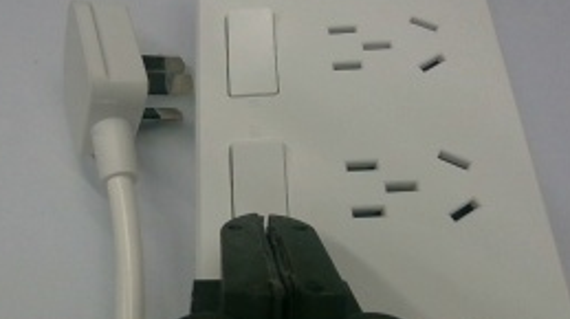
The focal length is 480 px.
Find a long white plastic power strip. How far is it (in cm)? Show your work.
Pixel: (359, 135)
Edge pixels: (199, 189), (538, 189)
Size in the image = 538 - 199 = 339 px
Real size ~ 8.3 cm
Depth = focal length * real size / size in the image = 480 * 8.3 / 339 = 11.8 cm
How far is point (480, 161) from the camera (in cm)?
11.9
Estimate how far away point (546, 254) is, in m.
0.110
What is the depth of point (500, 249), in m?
0.111
